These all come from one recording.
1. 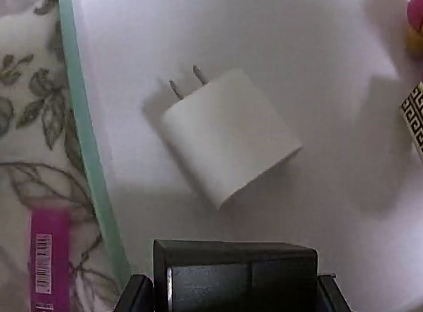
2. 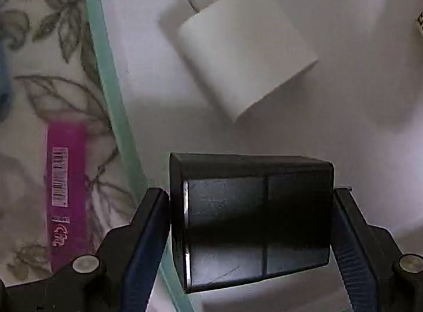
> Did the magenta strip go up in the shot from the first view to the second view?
yes
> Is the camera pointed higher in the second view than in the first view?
no
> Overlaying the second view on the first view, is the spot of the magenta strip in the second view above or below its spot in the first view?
above
